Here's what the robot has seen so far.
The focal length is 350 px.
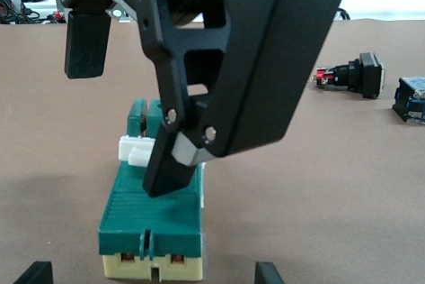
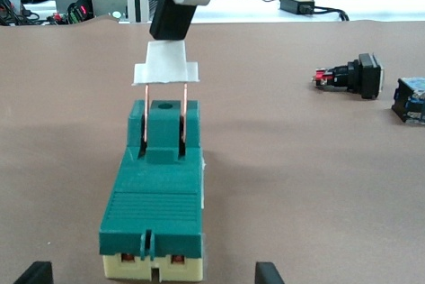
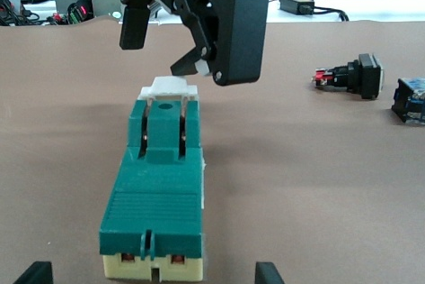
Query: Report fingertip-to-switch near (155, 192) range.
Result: It measures 4.3 cm.
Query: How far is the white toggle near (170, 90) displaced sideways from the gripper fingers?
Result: My estimate is 0.7 cm right.
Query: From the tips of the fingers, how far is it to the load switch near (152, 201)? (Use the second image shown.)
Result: About 4.0 cm.
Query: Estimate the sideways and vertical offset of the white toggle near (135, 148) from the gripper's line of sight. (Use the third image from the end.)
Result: You'd go 1.0 cm left and 6.3 cm up.
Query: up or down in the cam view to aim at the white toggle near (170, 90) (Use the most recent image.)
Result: It's up.
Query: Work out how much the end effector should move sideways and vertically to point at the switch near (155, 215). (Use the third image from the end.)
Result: Adjust 0.2 cm right and 3.5 cm up.
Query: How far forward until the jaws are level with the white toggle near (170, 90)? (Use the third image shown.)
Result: 7.5 cm.
